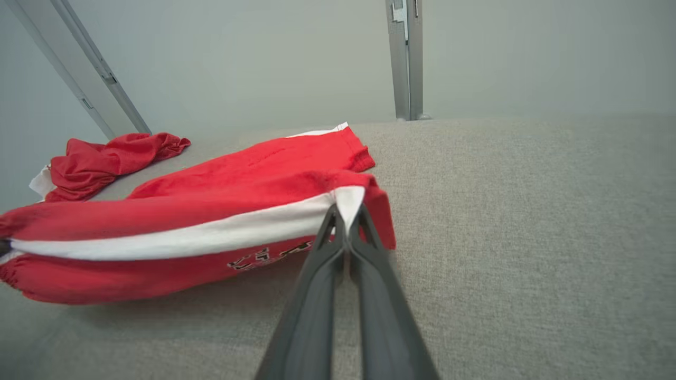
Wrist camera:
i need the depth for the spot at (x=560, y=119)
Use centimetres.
That's 30.4 centimetres.

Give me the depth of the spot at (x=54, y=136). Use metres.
0.674 metres.

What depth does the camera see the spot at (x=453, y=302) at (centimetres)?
It's about 16.0 centimetres away.

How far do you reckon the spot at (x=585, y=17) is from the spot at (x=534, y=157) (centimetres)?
I get 42.9 centimetres.

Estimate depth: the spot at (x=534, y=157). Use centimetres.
Roughly 25.1 centimetres from the viewpoint.

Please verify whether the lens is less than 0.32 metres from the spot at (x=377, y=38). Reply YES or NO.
NO

